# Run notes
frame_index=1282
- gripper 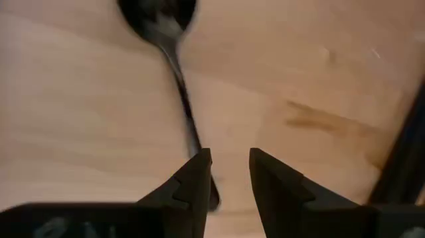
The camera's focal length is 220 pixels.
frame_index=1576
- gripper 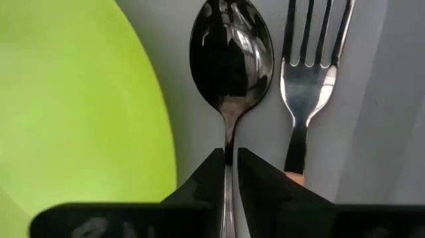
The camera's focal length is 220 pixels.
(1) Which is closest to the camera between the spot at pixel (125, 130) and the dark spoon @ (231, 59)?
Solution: the dark spoon @ (231, 59)
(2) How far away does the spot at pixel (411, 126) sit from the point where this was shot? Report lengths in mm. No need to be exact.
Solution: approximately 87 mm
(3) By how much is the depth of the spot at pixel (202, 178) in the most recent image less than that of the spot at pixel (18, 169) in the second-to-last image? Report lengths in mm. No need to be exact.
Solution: 32 mm
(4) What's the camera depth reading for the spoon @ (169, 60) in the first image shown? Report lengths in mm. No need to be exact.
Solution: approximately 115 mm
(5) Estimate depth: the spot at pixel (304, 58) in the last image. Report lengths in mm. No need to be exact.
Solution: approximately 96 mm
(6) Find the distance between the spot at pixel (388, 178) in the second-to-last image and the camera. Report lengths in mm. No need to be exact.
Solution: approximately 248 mm
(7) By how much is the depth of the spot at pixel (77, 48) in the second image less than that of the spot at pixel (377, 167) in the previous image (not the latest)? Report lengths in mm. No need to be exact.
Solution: 101 mm
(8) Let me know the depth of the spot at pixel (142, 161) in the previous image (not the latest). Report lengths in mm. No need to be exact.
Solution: approximately 125 mm
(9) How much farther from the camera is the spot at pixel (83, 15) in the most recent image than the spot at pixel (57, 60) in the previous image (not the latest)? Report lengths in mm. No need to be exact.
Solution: 31 mm
